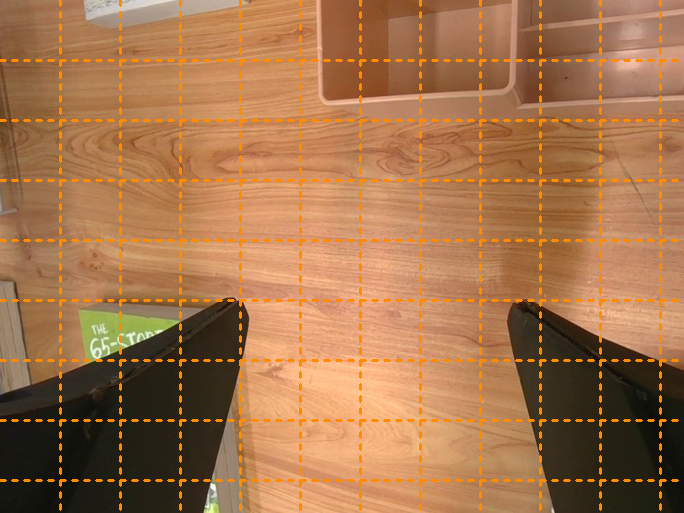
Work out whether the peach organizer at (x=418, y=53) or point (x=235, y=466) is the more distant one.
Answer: Point (x=235, y=466).
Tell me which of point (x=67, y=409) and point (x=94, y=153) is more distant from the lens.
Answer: Point (x=94, y=153).
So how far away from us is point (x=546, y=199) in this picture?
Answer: 25.0cm.
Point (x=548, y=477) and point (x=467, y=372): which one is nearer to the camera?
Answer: Point (x=548, y=477).
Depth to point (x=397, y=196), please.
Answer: 28.7cm.
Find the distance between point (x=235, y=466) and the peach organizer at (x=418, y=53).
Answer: 33.6cm.
